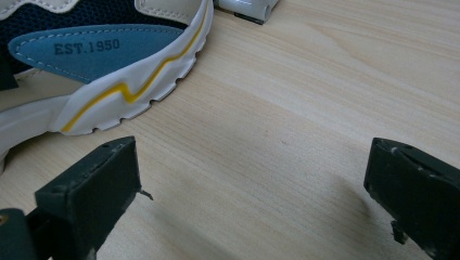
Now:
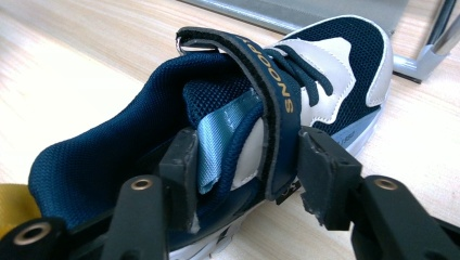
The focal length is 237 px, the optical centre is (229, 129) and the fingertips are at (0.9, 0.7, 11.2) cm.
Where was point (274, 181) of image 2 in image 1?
out of view
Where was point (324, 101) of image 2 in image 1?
out of view
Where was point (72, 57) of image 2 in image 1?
out of view
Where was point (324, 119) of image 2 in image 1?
[48, 6]
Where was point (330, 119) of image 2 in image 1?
[60, 8]
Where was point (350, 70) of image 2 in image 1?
out of view
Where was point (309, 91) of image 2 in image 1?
out of view
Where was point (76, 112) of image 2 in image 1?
out of view
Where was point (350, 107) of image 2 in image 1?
[105, 4]
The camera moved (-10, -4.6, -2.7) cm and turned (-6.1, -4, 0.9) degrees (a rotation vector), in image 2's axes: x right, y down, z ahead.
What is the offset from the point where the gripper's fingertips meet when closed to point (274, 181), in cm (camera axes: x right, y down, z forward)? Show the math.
In image 1: out of view, so can't triangulate
Depth by eye ≈ 9.1 cm
Right of the camera = (x − centre x) × depth / focal length = (274 − 229) × 9.1 / 237 = 1.7 cm
Down from the camera = (y − centre y) × depth / focal length = (181 − 129) × 9.1 / 237 = 2.0 cm
Offset = (right, down, depth) − fingertips = (1.7, 2.0, 9.1) − (0.9, 0.7, 11.2) = (0.8, 1.3, -2.1) cm
Between the fingers? yes
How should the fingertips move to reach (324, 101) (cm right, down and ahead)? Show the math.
In image 1: out of view, so can't triangulate
Depth by eye ≈ 10.8 cm
Right of the camera = (x − centre x) × depth / focal length = (324 − 229) × 10.8 / 237 = 4.3 cm
Down from the camera = (y − centre y) × depth / focal length = (101 − 129) × 10.8 / 237 = -1.3 cm
Offset = (right, down, depth) − fingertips = (4.3, -1.3, 10.8) − (0.9, 0.7, 11.2) = (3.4, -2.0, -0.4) cm
Between the fingers? no
